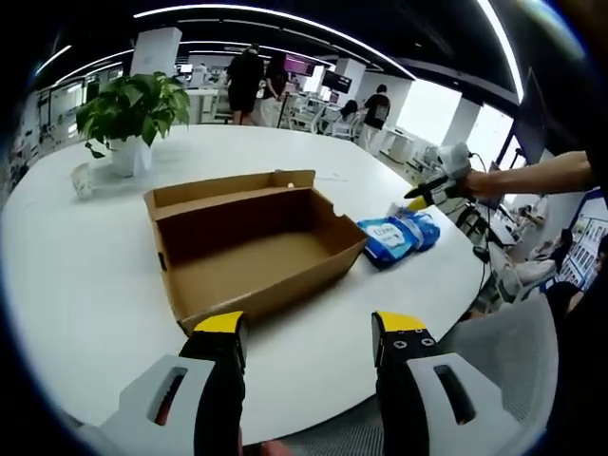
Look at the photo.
camera-to-open box near (252, 242) distance (cm):
35
depth reading for the spot at (275, 361) (cm):
21
measured depth of the spot at (208, 71) (cm):
343
3D dist the open box near (252, 242) to the spot at (275, 361) (cm):
21
